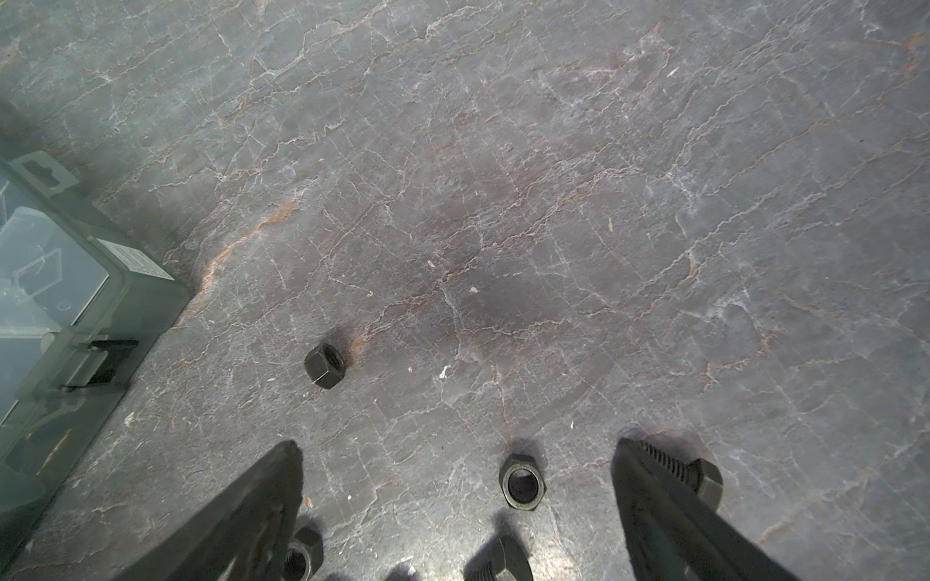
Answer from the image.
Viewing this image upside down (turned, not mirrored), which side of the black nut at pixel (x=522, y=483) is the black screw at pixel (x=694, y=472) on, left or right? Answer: Left.
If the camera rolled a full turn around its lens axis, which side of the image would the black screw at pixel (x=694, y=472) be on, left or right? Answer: Right.
